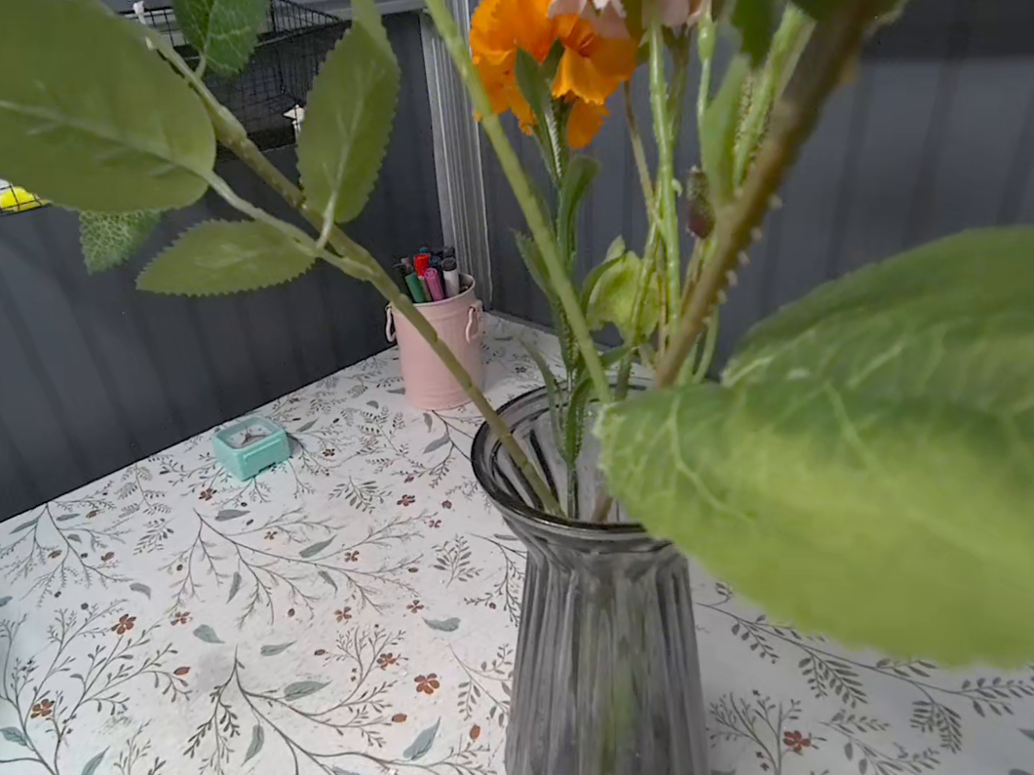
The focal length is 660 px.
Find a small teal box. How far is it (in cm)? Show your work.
Pixel: (250, 442)
Edges: (219, 461), (283, 429)
Span in the image = sqrt((283 - 219)**2 + (461 - 429)**2) = 72 px
Actual span ~ 7.1 cm
Distance from the camera = focal length * actual span / span in the image = 660 * 7.1 / 72 = 65.1 cm
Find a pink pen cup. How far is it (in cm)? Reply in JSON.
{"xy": [433, 389], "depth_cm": 72.6}
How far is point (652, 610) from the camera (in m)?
0.24
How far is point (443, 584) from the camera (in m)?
0.51
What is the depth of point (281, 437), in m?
0.68
